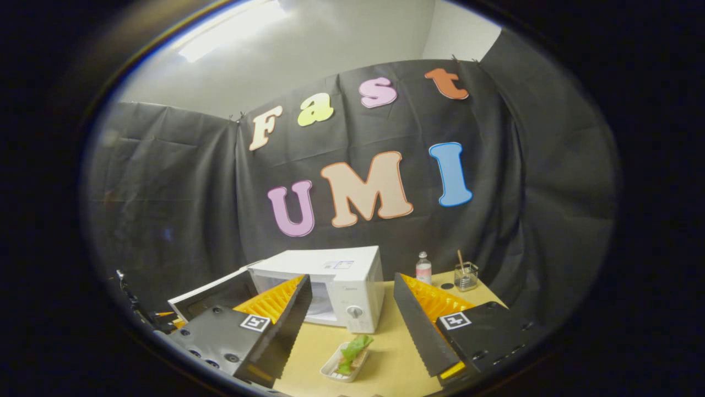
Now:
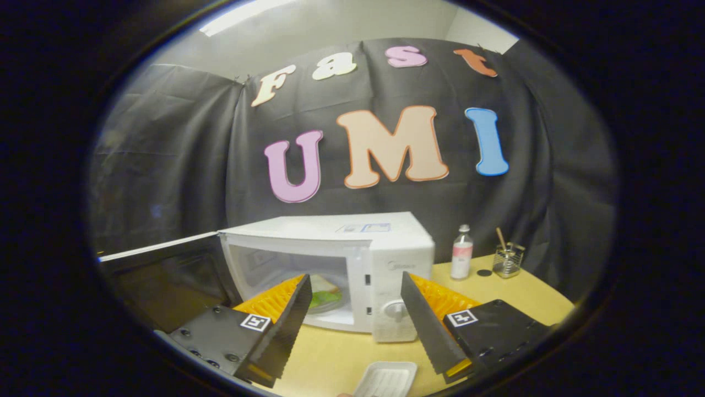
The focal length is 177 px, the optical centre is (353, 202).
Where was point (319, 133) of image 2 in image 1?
[309, 183]
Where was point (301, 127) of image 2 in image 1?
[294, 175]
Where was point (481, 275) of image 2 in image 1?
[443, 288]
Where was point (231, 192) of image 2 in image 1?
[244, 226]
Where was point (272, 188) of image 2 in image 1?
[278, 225]
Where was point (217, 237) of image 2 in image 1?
[248, 271]
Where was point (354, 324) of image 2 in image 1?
[337, 321]
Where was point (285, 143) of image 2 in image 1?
[283, 189]
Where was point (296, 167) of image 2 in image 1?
[295, 208]
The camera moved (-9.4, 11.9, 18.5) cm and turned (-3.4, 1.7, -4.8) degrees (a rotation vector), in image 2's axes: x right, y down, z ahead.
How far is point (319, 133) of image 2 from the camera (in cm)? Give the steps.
Same point in image 1: (309, 183)
Lens distortion: too large to triangulate
Estimated depth: about 61.9 cm
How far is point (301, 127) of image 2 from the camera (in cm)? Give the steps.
Same point in image 1: (294, 175)
Lens distortion: too large to triangulate
Estimated depth: about 64.8 cm
